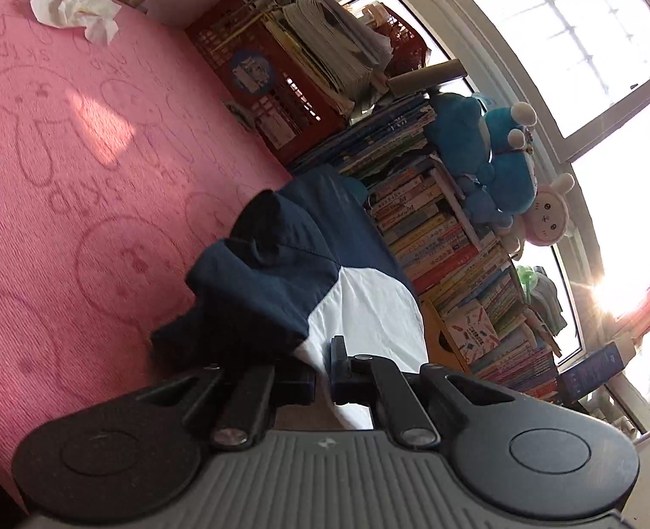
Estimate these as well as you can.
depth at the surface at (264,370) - 9.3 centimetres
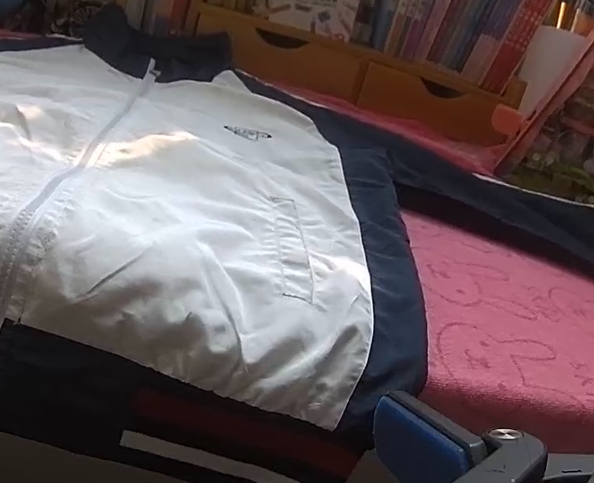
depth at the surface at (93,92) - 51.9 centimetres
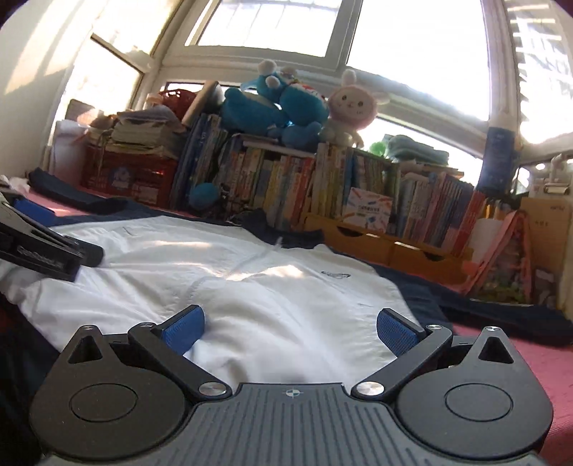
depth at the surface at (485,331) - 7.7 centimetres
